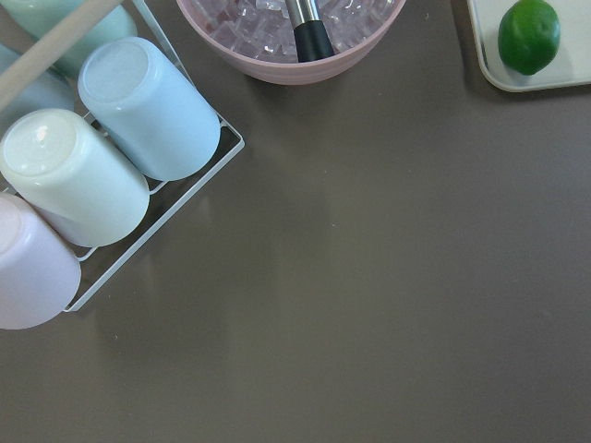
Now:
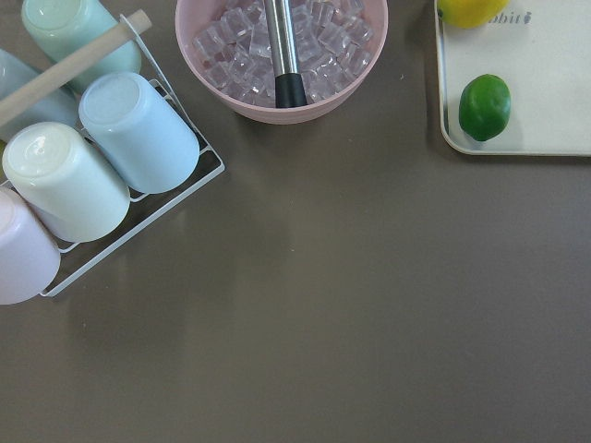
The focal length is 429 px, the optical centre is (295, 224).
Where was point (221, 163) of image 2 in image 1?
[240, 139]
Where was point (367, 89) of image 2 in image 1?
[391, 34]
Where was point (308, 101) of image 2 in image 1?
[335, 51]
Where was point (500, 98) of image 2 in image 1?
[548, 22]
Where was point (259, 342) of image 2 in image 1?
[311, 331]
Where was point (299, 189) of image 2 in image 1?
[331, 156]
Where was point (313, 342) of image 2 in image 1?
[371, 323]
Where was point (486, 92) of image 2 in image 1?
[531, 18]
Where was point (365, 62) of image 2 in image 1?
[390, 1]
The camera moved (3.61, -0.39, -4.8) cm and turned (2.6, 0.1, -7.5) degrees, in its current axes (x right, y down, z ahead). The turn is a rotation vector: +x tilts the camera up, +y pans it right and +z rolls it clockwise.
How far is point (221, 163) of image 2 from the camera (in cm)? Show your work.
Match in image 1: (240, 139)
Lens distortion: small
With the camera's turn undone = (240, 139) rotated by (-2.6, -0.1, 7.5) degrees = (250, 153)
Parallax in x = 250 - 221 = 29 px
Pixels from centre = 250 - 295 = -45 px
Depth = (focal length * move right - pixels from centre * move ahead) / parallax = (429 * 3.61 - (-45) * (-4.8)) / 29 = (1548.69 - 216) / 29 = 1332.69 / 29 = 46.0 cm
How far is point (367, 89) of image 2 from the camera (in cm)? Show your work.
Match in image 1: (391, 34)
Lens distortion: small
With the camera's turn undone = (391, 34) rotated by (-2.6, -0.1, 7.5) degrees = (411, 71)
Parallax in x = 411 - 367 = 44 px
Pixels from centre = 411 - 295 = 116 px
Depth = (focal length * move right - pixels from centre * move ahead) / parallax = (429 * 3.61 - 116 * (-4.8)) / 44 = (1548.69 - (-556.8)) / 44 = 2105.49 / 44 = 47.9 cm
